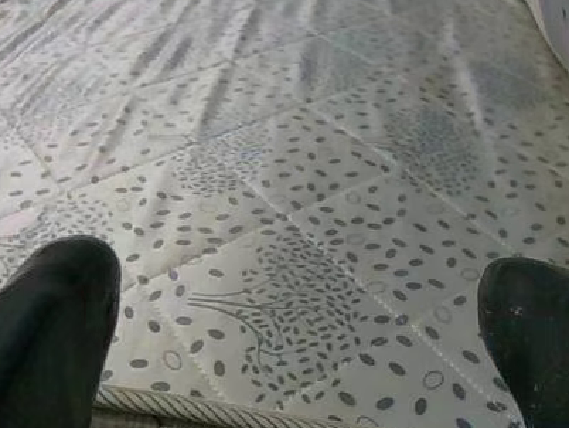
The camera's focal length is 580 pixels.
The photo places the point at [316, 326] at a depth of 12 in.
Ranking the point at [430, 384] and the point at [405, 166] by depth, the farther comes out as the point at [405, 166].
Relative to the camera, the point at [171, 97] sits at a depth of 19 in.
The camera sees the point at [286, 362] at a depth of 11 in.
